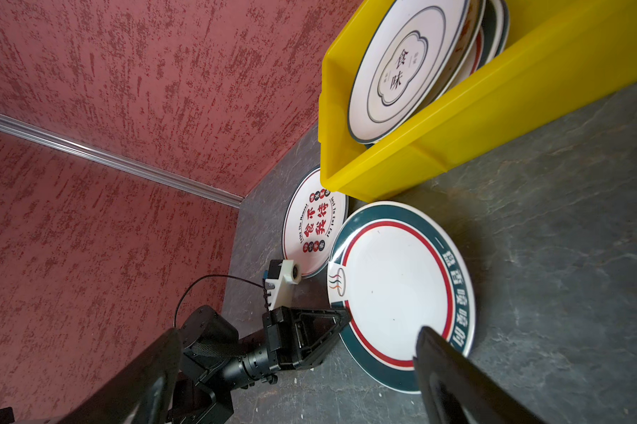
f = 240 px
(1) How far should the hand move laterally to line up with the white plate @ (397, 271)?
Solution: right: 0.120 metres
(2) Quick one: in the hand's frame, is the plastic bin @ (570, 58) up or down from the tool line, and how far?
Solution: up: 0.098 metres
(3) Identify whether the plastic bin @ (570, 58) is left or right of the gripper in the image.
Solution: right
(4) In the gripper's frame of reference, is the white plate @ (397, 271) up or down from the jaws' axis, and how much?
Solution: down: 0.098 metres
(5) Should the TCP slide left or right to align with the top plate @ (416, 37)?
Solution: right
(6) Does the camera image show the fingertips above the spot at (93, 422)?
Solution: yes
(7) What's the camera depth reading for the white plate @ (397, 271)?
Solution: 0.275 metres
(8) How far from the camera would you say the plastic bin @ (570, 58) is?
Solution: 0.142 metres
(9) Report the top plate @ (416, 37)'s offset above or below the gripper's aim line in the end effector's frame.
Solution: up: 0.125 metres
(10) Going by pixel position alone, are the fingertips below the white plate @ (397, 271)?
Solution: yes
